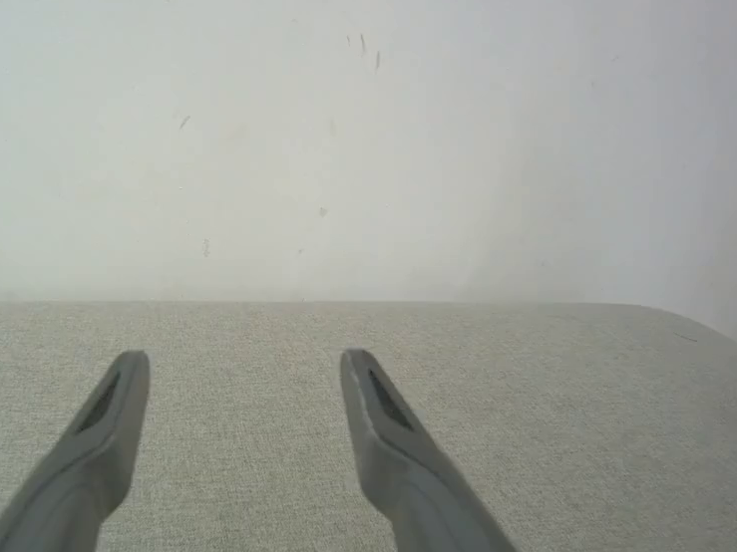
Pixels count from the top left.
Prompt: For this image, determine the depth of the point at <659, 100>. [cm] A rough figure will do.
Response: Roughly 64 centimeters from the viewpoint.

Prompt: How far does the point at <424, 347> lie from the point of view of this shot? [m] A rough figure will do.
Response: Its depth is about 0.39 meters.

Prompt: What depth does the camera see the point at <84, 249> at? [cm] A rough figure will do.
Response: 47 centimeters.

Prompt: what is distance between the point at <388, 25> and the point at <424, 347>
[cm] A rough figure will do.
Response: 31 centimeters or so.

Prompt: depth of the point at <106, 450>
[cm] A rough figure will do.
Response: Looks like 7 centimeters.

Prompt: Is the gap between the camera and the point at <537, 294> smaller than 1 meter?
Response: Yes.

